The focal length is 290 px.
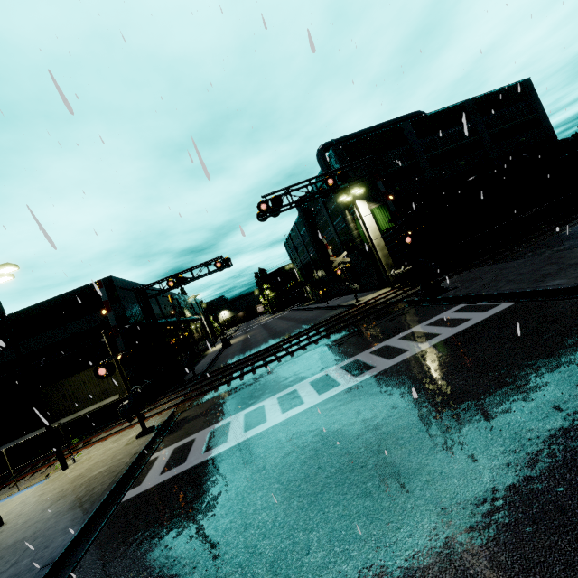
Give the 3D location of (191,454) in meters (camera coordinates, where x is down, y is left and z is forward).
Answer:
(5.48, 3.24, 9.56)

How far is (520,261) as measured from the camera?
51.2ft

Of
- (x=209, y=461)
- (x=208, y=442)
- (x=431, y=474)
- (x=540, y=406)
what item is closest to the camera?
(x=431, y=474)

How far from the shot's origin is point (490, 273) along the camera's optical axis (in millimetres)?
15875

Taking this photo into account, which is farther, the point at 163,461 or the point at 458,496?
the point at 163,461

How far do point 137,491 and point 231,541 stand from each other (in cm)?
517

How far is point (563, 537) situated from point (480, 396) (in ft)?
10.6

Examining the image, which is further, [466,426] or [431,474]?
[466,426]

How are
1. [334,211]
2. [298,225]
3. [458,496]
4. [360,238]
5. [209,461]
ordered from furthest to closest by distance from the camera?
[298,225] → [334,211] → [360,238] → [209,461] → [458,496]

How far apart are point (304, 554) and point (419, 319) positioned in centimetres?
1171

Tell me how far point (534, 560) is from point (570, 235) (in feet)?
72.0

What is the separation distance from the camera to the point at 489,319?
33.1ft

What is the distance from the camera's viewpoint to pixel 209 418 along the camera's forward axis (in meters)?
12.6

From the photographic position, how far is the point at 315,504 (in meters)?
5.07

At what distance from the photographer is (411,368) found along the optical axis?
890cm

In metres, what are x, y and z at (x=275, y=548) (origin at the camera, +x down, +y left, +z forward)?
(4.06, 0.22, 4.52)

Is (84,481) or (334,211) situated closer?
(84,481)

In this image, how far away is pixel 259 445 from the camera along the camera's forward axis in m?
8.12

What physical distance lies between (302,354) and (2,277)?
15749 mm

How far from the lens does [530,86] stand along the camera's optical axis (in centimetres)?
3216

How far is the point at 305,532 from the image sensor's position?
457cm

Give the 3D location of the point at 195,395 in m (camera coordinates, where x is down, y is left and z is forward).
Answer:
(6.12, 5.39, 16.66)

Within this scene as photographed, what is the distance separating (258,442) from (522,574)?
6461mm
